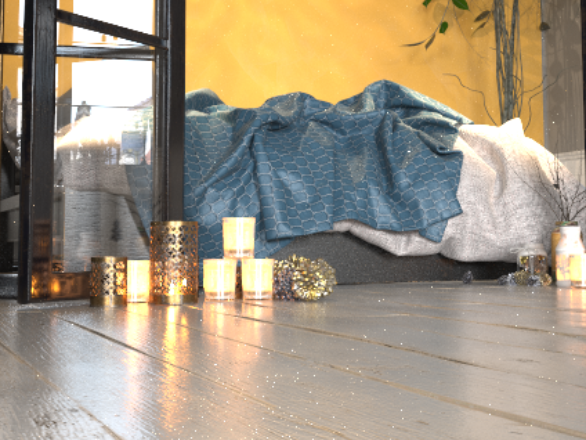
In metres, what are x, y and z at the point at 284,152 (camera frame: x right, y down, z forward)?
(-0.03, -0.21, 3.85)

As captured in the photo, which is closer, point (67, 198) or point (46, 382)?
point (46, 382)

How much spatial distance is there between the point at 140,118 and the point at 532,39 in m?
3.98

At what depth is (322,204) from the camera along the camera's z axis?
149 inches

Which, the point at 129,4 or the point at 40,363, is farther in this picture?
the point at 129,4

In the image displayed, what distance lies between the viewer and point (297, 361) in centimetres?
146

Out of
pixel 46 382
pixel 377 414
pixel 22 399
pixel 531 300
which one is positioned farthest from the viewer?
pixel 531 300

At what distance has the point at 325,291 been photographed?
2.95 m

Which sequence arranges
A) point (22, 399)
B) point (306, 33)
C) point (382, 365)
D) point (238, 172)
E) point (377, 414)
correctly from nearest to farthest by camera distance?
point (377, 414) → point (22, 399) → point (382, 365) → point (238, 172) → point (306, 33)

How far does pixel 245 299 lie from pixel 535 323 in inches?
41.4

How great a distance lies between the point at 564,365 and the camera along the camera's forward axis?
1.38 m

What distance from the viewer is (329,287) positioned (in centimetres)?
297

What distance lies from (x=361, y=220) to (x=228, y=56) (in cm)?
249

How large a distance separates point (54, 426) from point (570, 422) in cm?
39

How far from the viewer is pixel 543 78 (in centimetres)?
625

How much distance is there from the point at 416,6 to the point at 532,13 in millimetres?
702

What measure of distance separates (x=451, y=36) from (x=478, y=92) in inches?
13.2

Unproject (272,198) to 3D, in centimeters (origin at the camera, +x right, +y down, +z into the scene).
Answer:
(-6, -7, 372)

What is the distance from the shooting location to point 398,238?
392 cm

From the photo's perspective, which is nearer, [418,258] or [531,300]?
[531,300]

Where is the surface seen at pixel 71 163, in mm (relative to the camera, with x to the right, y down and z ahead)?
(-510, -131, 2848)

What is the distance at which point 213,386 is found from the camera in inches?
48.4

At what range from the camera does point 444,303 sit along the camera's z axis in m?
2.75
